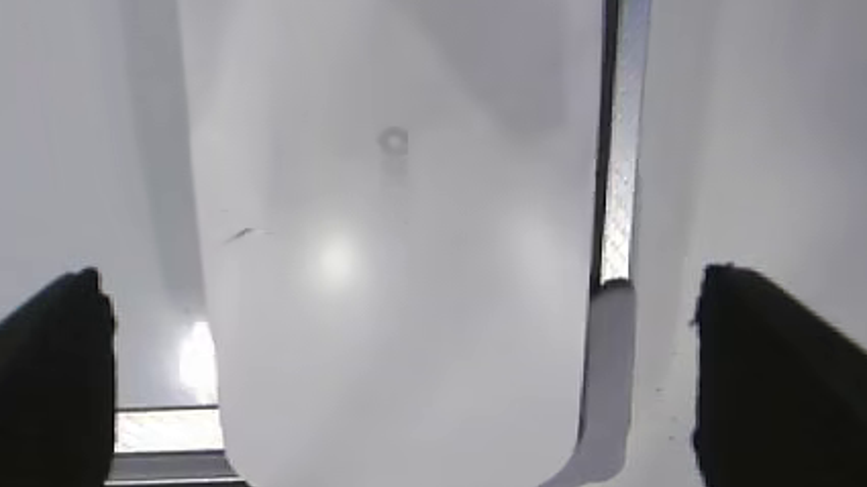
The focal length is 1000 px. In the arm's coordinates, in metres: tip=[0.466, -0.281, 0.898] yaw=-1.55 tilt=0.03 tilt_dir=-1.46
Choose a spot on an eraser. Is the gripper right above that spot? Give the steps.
Eraser: at (392, 98)
Where the gripper would land: (390, 183)
Gap right in the picture ≈ 0.000 m
Gap up in the picture ≈ 0.013 m
Picture right, in the arm's axes = (cos(yaw), sin(yaw)) = (cos(-1.55), sin(-1.55)) = (0.021, -1.000)
Picture up, in the arm's axes = (-sin(yaw), cos(yaw)) = (1.000, 0.021)
Move = gap right × picture right + gap up × picture up = 0.000 × (0.021, -1.000) + 0.013 × (1.000, 0.021) = (0.013, 0.000) m
Goal = tip + move = (0.466, -0.281) + (0.013, 0.000) = (0.479, -0.281) m
Length of the move = √(0.013² + 0.000²) = 0.013 m
Lined up (within 0.02 m)? 0.013 < 0.02, so yes
